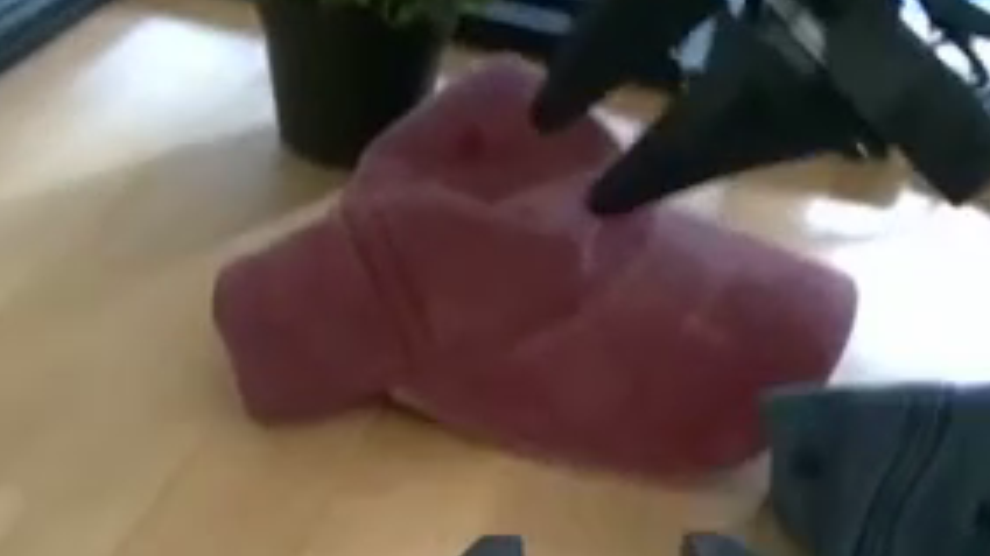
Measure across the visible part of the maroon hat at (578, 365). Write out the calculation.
Physical span ≈ 15.5 cm
Edges: (338, 206), (729, 465)
Span in the image = √((729 - 338)² + (465 - 206)²) = 469 px
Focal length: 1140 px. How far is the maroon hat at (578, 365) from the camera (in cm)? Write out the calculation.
Depth = focal length × physical span / span in the image = 1140 × 15.5 / 469 = 37.7 cm
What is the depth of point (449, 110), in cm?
38.9
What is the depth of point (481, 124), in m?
0.389
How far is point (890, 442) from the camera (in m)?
0.333
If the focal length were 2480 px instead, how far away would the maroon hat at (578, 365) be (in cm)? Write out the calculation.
Depth = focal length × physical span / span in the image = 2480 × 15.5 / 469 = 82.0 cm
